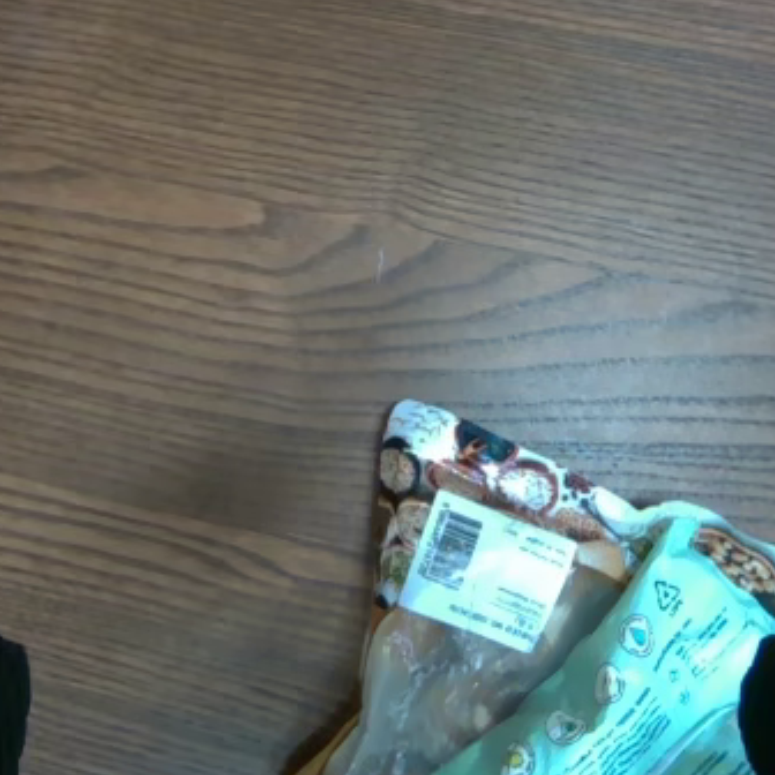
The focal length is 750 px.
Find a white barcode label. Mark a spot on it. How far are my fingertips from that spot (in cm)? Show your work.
Where the fingertips would meet: at (367, 670), depth ≈ 9.5 cm
White barcode label: at (492, 563), depth ≈ 24.0 cm
Ahead = object depth − fingertip depth = 24.0 − 9.5 = 14.5 cm
Right of the fingertips ≈ 3.8 cm
Down from the fingertips ≈ 1.7 cm
Total distance = √(ahead² + right² + down²) = √(14.5² + 3.8² + 1.7²) = 15.1 cm
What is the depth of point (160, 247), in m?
0.285
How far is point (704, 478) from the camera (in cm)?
27.0
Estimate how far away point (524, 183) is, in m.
0.280
